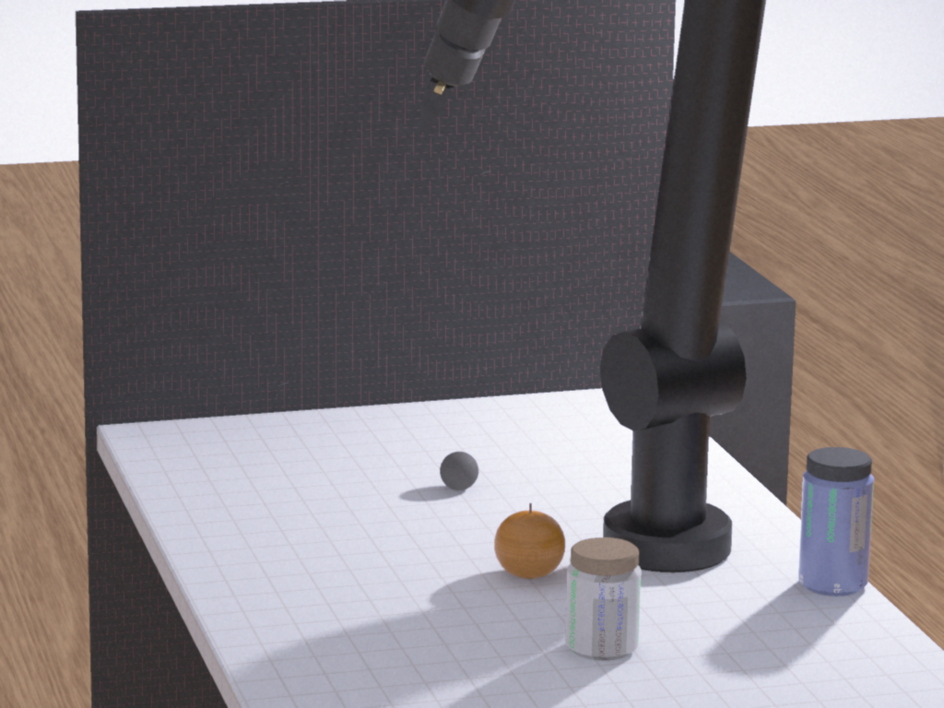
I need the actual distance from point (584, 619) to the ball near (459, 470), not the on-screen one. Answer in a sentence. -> It comes to 44 cm.
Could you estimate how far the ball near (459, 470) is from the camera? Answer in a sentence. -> It's roughly 315 cm from the lens.
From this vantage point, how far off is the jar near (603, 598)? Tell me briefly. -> Somewhere near 273 cm.
